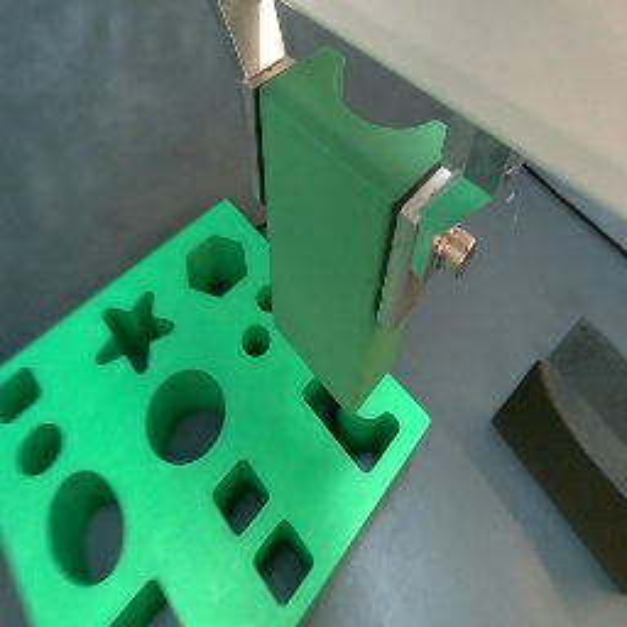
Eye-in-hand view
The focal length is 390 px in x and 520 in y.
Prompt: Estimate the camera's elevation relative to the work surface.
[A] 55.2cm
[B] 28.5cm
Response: B

